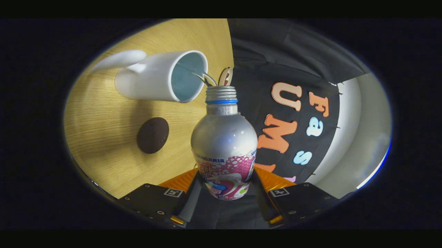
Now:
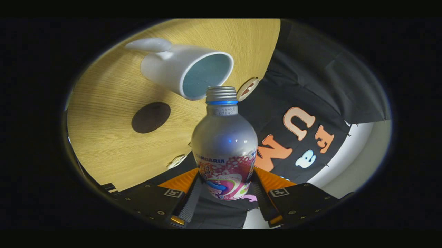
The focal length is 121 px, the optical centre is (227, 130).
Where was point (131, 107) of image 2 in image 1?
[129, 131]
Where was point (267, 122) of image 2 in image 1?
[259, 104]
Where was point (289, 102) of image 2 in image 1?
[270, 79]
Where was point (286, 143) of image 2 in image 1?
[287, 117]
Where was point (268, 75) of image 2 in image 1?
[237, 63]
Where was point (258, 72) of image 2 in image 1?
[227, 61]
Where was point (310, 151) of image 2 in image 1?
[314, 118]
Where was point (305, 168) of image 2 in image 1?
[319, 136]
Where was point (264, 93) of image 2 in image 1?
[242, 79]
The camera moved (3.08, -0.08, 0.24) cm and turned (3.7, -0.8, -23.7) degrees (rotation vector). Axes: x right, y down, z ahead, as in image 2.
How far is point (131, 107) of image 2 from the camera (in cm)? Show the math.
Same point in image 1: (129, 131)
Lens distortion: too large to triangulate
Depth by eye ≈ 18.4 cm
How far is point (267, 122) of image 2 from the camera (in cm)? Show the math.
Same point in image 1: (259, 104)
Lens distortion: too large to triangulate
Depth by eye ≈ 89.4 cm
